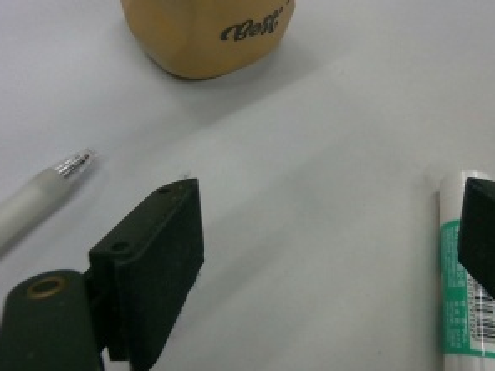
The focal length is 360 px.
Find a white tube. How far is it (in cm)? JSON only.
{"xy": [475, 328], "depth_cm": 14.2}
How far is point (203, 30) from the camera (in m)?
0.154
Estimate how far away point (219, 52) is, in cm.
16.8
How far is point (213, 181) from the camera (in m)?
0.164
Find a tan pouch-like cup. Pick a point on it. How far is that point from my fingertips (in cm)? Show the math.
Where the fingertips would meet: pixel (333, 198), depth ≈ 11.4 cm
Tan pouch-like cup: pixel (208, 19), depth ≈ 15.0 cm
Forward = object depth - fingertip depth = 15.0 - 11.4 = 3.6 cm
Right of the fingertips ≈ -4.9 cm
Down from the fingertips ≈ -7.2 cm
Total distance = √(forward² + right² + down²) = √(3.6² + (-4.9)² + (-7.2)²) = 9.4 cm
